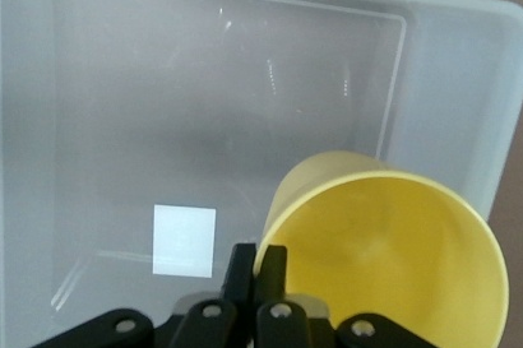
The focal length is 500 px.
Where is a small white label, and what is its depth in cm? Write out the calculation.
Position in the image: (185, 239)
Edges: (153, 239), (214, 243)
Size in the image = sqrt((214 - 153)^2 + (243 - 239)^2) = 61 px
Physical size ≈ 3.6 cm
Depth = focal length * physical size / size in the image = 500 * 3.6 / 61 = 29.5 cm
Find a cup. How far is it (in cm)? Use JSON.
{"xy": [393, 258], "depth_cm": 21.5}
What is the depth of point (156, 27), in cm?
25.6
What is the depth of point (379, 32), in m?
0.26
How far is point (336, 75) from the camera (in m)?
0.27
